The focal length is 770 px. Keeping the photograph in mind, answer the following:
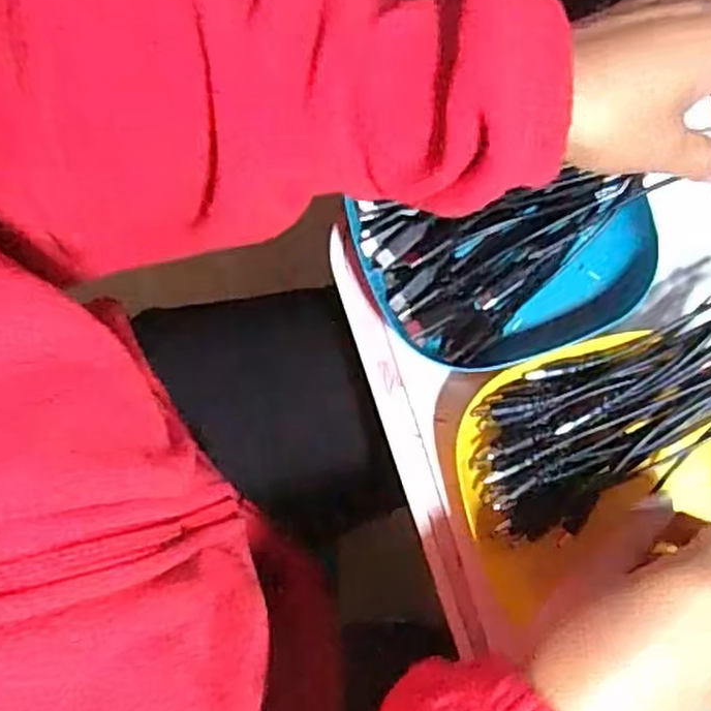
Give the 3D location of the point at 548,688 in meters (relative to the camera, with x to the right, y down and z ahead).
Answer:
(0.065, 0.113, 0.247)

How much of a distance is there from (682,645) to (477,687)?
0.238ft

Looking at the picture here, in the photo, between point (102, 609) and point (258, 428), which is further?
point (258, 428)

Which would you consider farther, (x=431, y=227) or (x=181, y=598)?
(x=431, y=227)

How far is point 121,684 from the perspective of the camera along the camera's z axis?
244 millimetres

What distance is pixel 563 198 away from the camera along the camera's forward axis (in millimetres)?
381

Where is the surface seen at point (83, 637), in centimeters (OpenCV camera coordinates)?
(-7.8, 8.4, 24.1)

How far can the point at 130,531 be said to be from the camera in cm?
27.1

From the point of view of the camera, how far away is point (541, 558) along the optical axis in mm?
352

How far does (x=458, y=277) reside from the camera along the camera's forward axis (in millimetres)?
384

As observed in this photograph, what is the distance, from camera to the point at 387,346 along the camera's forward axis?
397 mm

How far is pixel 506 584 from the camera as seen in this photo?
351 mm

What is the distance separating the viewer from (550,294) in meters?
0.387

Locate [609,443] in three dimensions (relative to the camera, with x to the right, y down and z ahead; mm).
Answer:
(119, 41, 343)

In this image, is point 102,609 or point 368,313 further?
point 368,313

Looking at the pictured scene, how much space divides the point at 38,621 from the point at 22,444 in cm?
5.1

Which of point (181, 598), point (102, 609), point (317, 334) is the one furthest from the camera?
point (317, 334)

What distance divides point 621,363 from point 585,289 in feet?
0.167

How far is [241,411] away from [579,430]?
0.830ft

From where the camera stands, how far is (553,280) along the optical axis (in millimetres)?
386

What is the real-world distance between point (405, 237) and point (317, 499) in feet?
0.695

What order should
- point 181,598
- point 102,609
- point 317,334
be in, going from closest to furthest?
1. point 102,609
2. point 181,598
3. point 317,334

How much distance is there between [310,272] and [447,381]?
15.0 cm
